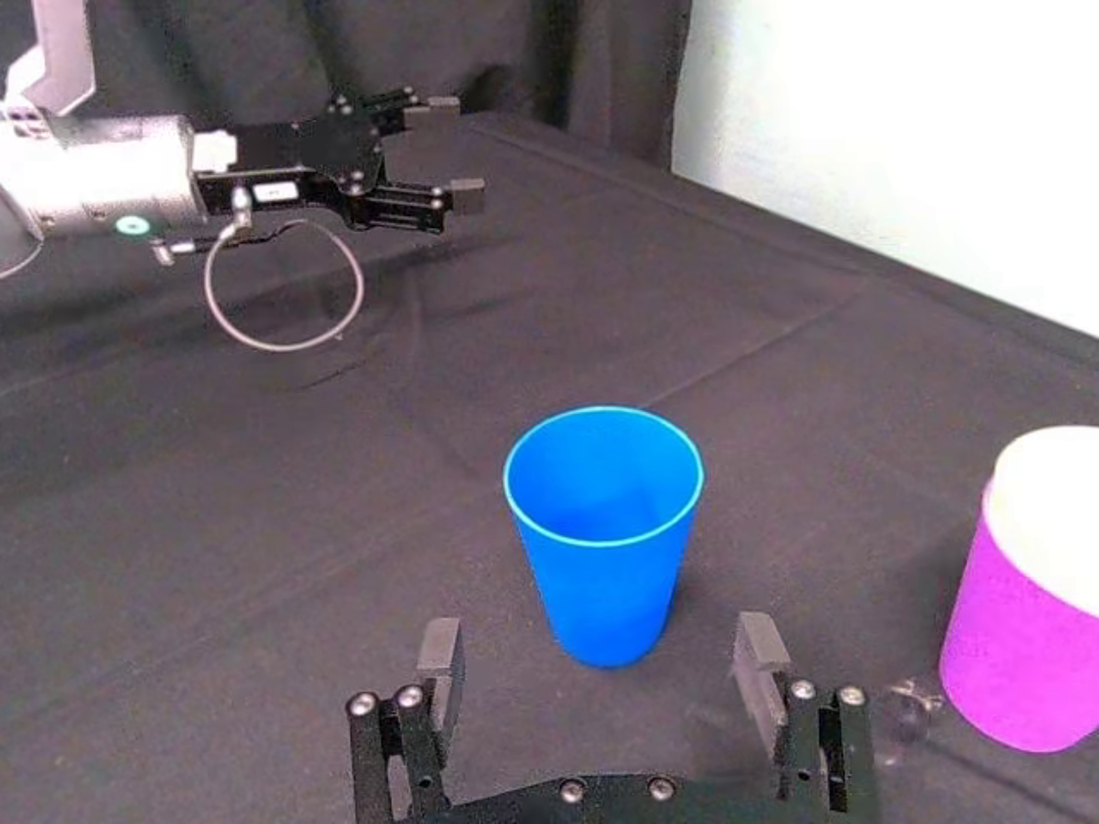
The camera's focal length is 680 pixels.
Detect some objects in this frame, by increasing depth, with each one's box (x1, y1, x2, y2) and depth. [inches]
- purple cup: [939, 427, 1099, 752], 7.5 in
- blue plastic cup: [503, 407, 704, 666], 10.3 in

